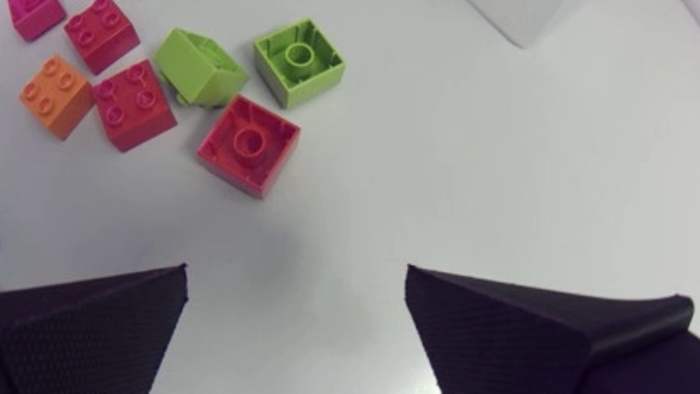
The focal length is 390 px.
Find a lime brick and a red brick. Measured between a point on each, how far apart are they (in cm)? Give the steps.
Lime brick: at (301, 58), depth: about 17.9 cm
Red brick: at (249, 146), depth: about 16.7 cm
Offset across the image: about 4.9 cm
Depth offset = 17.9 - 16.7 = 1.2 cm
Total distance = sqrt(offset across the image^2 + depth offset^2) = sqrt(4.9^2 + 1.2^2) = 5.0 cm
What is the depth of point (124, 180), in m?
0.171
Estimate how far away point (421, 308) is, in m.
0.096
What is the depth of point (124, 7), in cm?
19.8
